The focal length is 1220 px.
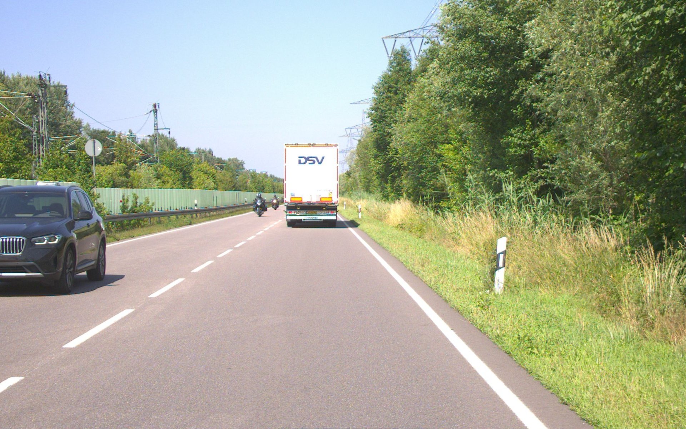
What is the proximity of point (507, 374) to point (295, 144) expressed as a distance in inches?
1813

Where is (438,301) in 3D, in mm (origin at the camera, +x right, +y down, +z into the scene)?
(1387, 1290, 17419)

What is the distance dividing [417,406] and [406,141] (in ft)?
204

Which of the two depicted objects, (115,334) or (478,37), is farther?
(478,37)

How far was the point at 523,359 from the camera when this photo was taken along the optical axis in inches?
449

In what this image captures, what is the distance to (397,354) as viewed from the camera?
11743 mm

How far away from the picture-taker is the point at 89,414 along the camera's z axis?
843cm

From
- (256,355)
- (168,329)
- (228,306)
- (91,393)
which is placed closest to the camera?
(91,393)

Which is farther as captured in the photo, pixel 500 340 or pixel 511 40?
pixel 511 40

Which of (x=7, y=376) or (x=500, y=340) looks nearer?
(x=7, y=376)

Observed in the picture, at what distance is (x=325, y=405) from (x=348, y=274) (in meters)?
14.2

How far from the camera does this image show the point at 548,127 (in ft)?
99.0

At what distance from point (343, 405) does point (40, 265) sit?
11106 millimetres

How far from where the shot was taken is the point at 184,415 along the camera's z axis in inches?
330

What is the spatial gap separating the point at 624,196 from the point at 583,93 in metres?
2.64

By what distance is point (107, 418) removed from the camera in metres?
8.25

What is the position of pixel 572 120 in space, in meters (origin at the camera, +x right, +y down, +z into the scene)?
(6.09, -2.34, 32.10)

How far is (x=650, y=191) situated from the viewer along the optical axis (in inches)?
927

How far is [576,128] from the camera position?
1262 inches

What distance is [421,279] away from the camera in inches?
862

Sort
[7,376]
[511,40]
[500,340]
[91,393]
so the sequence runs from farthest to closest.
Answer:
[511,40]
[500,340]
[7,376]
[91,393]

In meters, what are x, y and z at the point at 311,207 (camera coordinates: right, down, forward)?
(-1.37, -0.13, 56.93)

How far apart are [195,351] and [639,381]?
4.57m
